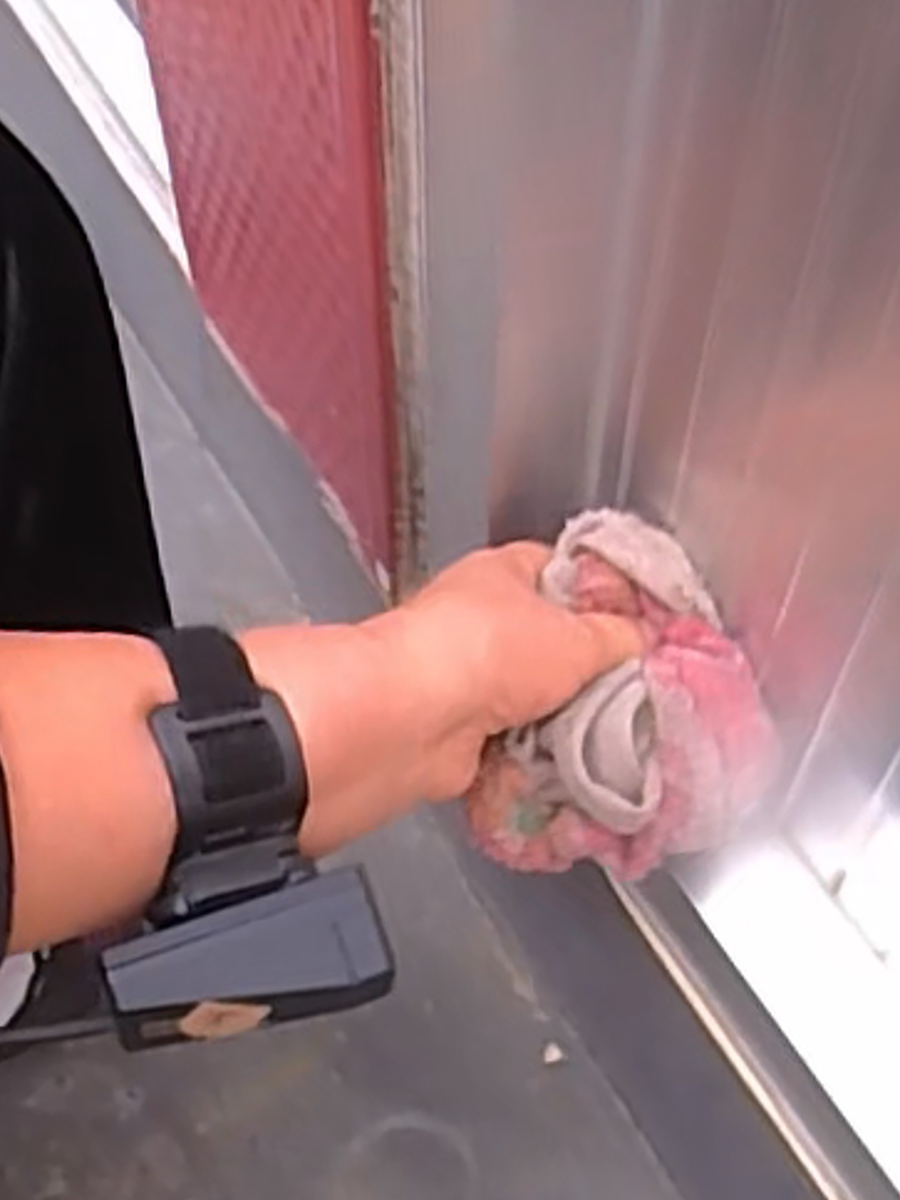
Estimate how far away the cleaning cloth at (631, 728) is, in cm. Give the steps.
Endpoints: (624, 510), (624, 880)
Real size ≈ 12.0 cm
Size in pixels = 880 − 510 = 370 px
Focal length ≈ 1450 px
Distance = focal length × real size ÷ size in pixels = 1450 × 12.0 ÷ 370 = 47.0 cm
